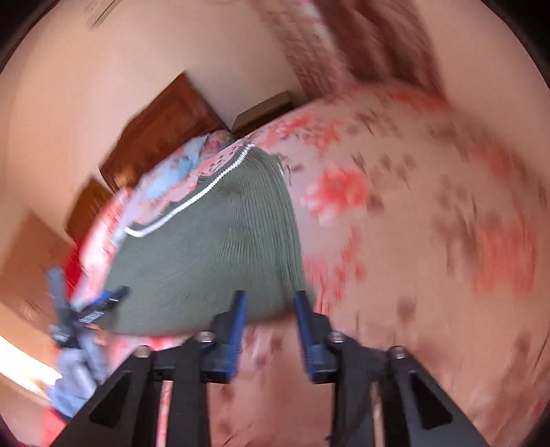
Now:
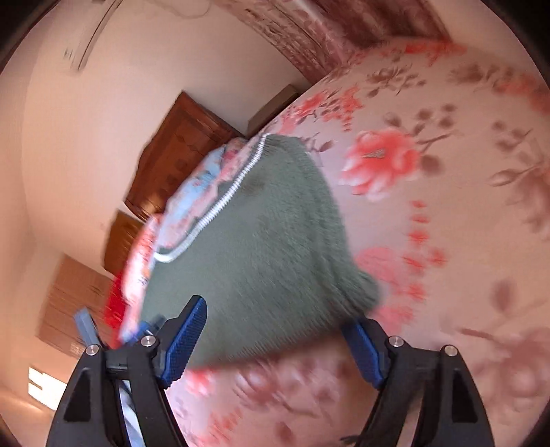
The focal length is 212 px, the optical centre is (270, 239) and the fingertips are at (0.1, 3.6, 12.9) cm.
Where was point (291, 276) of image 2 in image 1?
[255, 273]
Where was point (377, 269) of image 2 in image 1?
[314, 274]
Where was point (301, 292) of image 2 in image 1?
[263, 286]
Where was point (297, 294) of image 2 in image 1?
[259, 287]
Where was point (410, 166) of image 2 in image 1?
[358, 202]
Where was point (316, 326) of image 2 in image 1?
[270, 311]
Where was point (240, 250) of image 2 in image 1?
[210, 242]
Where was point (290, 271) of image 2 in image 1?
[255, 269]
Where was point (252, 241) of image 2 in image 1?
[222, 236]
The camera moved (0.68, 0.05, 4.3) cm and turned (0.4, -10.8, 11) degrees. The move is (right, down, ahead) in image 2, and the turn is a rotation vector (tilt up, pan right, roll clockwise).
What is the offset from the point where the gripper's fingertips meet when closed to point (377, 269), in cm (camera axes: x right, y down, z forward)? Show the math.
In image 1: (314, 274)
Lens distortion: too large to triangulate
Depth by eye ≈ 11.4 cm
Right of the camera ≈ 6.4 cm
Down from the camera ≈ 1.8 cm
From the fingertips = (right, down, depth) − fingertips = (6.4, 1.8, 11.4) − (0.1, 3.6, 12.9) = (6.3, -1.8, -1.5) cm
Between the fingers? no
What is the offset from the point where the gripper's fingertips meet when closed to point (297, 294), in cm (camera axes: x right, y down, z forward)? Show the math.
In image 1: (259, 287)
Lens distortion: too large to triangulate
Depth by eye ≈ 13.8 cm
Right of the camera = (x − centre x) × depth ÷ focal length = (297 − 270) × 13.8 ÷ 212 = 1.8 cm
Down from the camera = (y − centre y) × depth ÷ focal length = (294 − 239) × 13.8 ÷ 212 = 3.6 cm
From the fingertips = (right, down, depth) − fingertips = (1.8, 3.6, 13.8) − (0.1, 3.6, 12.9) = (1.7, 0.0, 0.9) cm
Between the fingers? maybe
